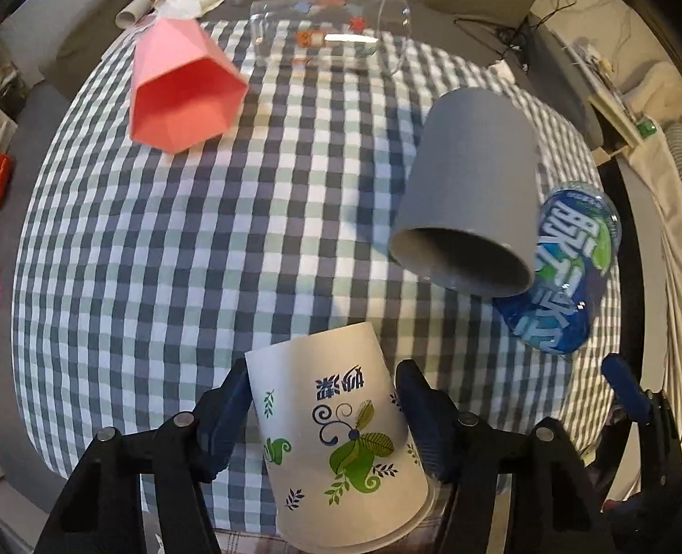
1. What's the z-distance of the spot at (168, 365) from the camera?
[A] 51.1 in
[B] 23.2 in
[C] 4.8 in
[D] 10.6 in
C
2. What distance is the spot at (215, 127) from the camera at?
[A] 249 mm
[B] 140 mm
B
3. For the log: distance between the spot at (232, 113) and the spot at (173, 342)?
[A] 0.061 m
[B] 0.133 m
B
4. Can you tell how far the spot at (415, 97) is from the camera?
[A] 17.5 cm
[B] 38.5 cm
A
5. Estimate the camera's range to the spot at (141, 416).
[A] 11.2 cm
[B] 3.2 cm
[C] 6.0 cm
A
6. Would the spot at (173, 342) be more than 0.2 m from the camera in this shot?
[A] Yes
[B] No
B
